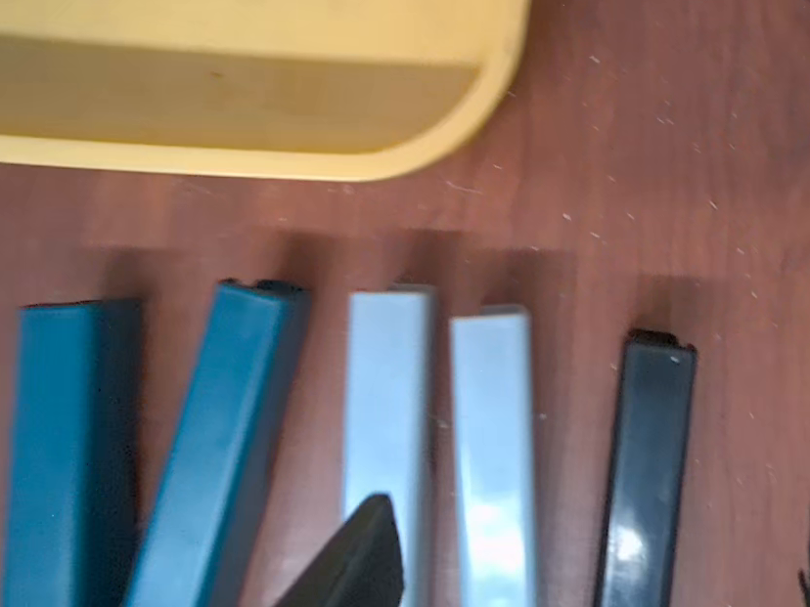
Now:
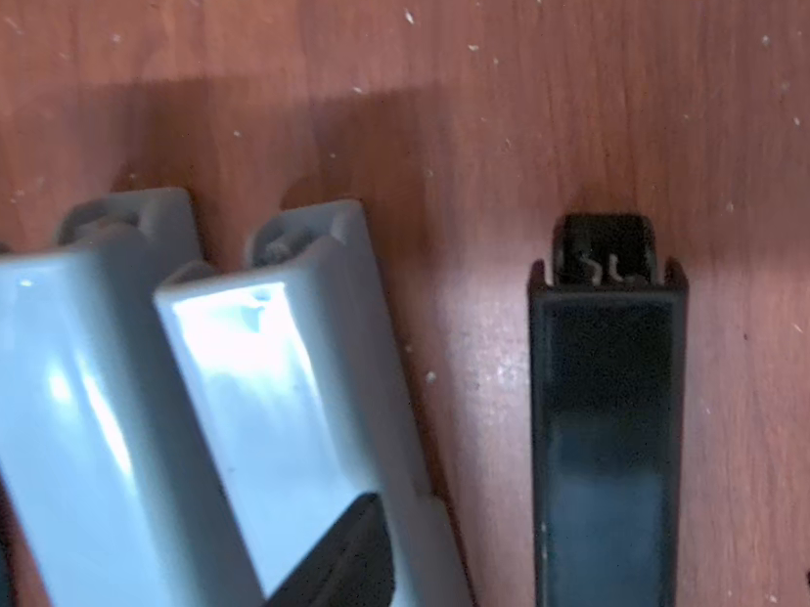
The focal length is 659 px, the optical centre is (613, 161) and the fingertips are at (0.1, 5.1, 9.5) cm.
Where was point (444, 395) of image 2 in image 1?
[548, 429]
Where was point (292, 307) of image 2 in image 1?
[515, 337]
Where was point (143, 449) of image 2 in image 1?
[419, 412]
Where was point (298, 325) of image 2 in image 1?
[516, 349]
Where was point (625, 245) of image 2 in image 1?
[662, 342]
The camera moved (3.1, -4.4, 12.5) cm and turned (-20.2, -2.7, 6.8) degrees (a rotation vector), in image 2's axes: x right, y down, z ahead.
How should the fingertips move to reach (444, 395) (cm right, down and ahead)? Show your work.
Same point in image 1: (548, 429)
Lens distortion: small
Corrected for the turn = (548, 429) rotated by (20.2, 2.7, -6.8) degrees = (600, 187)
Parallax in y = 187 − 395 = -208 px
Pixels from centre = 187 − 161 = 26 px
Depth = (focal length × move down − pixels from centre × move ahead) / parallax = (659 × (-4.4) − 26 × 12.5) / (-208) = (-2899.6 − 325) / (-208) = -3224.6 / (-208) = 15.5 cm
Right of the camera ≈ -4.0 cm
Down from the camera ≈ 5.1 cm
Offset = (right, down, depth) − fingertips = (-4.0, 5.1, 15.5) − (0.1, 5.1, 9.5) = (-4.1, 0.0, 6.0) cm
Between the fingers? no
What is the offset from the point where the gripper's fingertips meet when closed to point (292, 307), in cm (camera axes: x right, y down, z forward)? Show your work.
Same point in image 1: (515, 337)
Lens distortion: small
Corrected for the turn = (515, 337) rotated by (20.2, 2.7, -6.8) degrees = (557, 109)
Parallax in x = 557 − 292 = 265 px
Pixels from centre = 557 − 613 = -56 px
Depth = (focal length × move right − pixels from centre × move ahead) / parallax = (659 × 3.1 − (-56) × 12.5) / 265 = (2042.9 − (-700)) / 265 = 2742.9 / 265 = 10.4 cm
Right of the camera ≈ -5.0 cm
Down from the camera ≈ 2.1 cm
Offset = (right, down, depth) − fingertips = (-5.0, 2.1, 10.4) − (0.1, 5.1, 9.5) = (-5.1, -3.0, 0.9) cm
Between the fingers? no
